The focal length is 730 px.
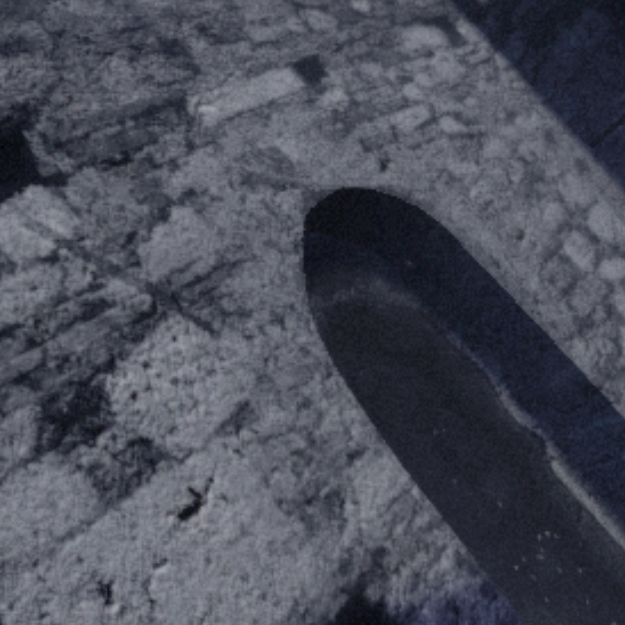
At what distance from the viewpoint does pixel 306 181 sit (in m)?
2.47

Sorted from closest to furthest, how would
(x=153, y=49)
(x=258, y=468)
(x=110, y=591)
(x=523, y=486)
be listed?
(x=110, y=591)
(x=258, y=468)
(x=153, y=49)
(x=523, y=486)

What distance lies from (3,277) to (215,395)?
0.60 m

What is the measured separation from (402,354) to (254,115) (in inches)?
40.7

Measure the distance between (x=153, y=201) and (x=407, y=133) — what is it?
122 centimetres

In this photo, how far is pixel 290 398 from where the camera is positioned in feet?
6.67

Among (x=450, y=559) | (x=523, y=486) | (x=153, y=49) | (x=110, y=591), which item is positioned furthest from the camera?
(x=523, y=486)

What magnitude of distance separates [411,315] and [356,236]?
38 cm

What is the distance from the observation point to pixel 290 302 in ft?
7.17

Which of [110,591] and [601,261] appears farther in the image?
[601,261]

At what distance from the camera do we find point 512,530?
2633 millimetres

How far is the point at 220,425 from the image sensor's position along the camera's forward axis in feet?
6.21

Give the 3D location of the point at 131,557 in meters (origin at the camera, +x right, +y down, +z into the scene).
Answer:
(-0.38, 0.51, 1.65)

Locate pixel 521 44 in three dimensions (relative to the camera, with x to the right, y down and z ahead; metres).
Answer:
(1.07, -1.38, 3.57)

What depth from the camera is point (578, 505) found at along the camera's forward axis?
9.34ft

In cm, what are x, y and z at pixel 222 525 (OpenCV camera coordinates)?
(-21, 48, 178)

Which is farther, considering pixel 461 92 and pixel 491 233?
pixel 461 92

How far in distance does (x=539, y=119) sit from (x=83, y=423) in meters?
2.70

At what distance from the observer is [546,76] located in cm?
357

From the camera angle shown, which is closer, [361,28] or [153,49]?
[153,49]

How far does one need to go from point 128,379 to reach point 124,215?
49cm

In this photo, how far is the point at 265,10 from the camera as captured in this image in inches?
111

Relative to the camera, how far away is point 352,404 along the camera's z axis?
2125mm
